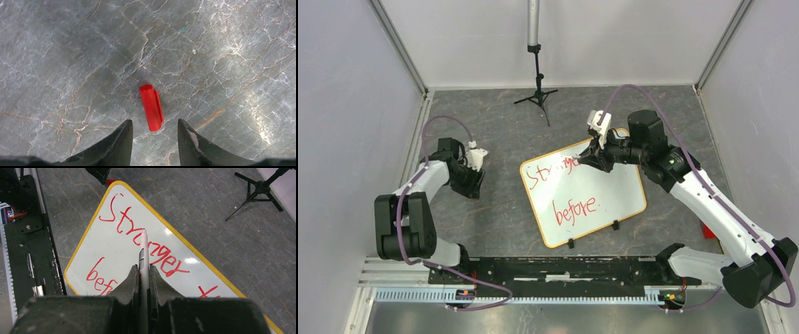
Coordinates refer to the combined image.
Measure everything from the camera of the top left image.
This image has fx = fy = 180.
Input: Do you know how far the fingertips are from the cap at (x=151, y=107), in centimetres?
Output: The fingertips are 1.4 centimeters from the cap at (x=151, y=107).
